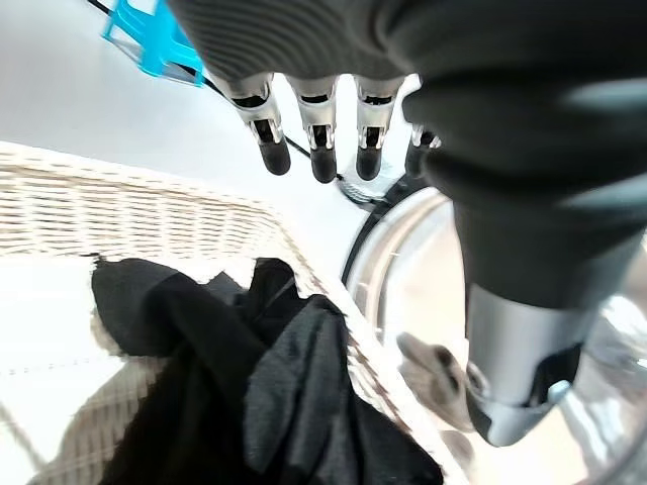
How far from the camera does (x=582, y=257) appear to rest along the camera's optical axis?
65 millimetres

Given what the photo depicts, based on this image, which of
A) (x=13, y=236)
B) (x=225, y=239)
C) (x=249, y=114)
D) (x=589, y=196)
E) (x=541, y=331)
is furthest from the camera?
(x=225, y=239)

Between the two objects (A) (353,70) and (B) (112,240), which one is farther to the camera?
(B) (112,240)

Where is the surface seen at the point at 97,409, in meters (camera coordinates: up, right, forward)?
(-0.085, -0.133, 0.181)

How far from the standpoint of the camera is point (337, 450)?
14.4 centimetres

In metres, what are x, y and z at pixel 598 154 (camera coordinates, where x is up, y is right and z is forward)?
(0.017, 0.043, 0.051)

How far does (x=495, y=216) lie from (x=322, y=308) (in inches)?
5.52

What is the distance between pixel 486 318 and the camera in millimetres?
86

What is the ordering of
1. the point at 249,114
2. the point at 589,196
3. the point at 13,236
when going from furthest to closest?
the point at 13,236 > the point at 249,114 > the point at 589,196

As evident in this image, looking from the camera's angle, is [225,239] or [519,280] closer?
[519,280]

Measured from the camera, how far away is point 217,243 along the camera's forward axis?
306 mm

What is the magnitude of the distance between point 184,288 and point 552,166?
20.3cm

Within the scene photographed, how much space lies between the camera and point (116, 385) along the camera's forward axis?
0.634ft

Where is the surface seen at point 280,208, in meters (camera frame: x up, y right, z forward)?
(0.052, -0.050, 0.315)

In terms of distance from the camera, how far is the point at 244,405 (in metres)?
0.142

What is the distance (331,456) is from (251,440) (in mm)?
36

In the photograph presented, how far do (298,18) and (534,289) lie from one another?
82 millimetres

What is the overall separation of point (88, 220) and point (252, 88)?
182 millimetres

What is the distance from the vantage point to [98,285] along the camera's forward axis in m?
0.213

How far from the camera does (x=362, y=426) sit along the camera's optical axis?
156mm

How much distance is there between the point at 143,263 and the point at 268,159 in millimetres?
118

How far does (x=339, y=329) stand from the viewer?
0.612 ft

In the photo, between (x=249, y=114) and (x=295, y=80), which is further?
(x=249, y=114)
